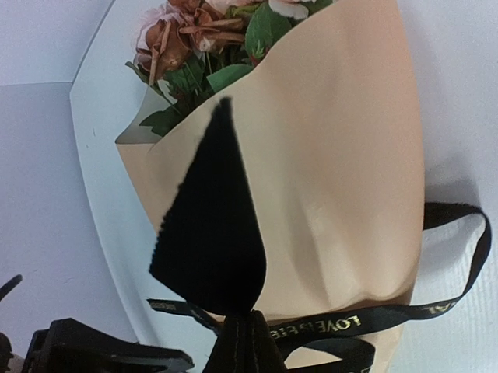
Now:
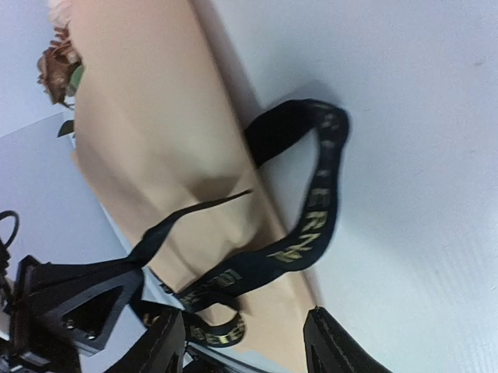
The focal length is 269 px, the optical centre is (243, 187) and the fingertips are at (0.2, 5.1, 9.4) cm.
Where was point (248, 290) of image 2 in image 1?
[364, 333]
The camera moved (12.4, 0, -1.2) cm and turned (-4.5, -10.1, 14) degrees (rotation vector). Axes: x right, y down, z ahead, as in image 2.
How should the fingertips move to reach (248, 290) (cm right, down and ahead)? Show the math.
Same point in image 1: (364, 333)
Lens distortion: too large to triangulate
Depth ≈ 15.7 cm
Right of the camera ≈ 0.3 cm
Down from the camera ≈ 6.4 cm
From the fingertips = (right, down, depth) - fingertips = (0.3, 6.4, 15.7) - (0.2, 5.1, 9.4) = (0.1, 1.3, 6.3) cm
If I closed now, would that point be between the fingertips? no
